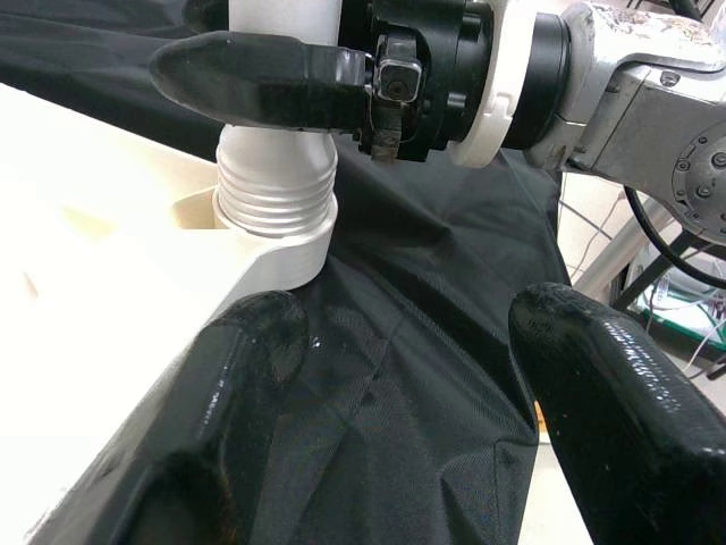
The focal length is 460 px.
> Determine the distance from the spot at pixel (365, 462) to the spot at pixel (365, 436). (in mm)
~10 mm
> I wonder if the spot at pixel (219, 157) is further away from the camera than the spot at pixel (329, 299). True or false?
false
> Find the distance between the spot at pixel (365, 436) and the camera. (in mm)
~174 mm
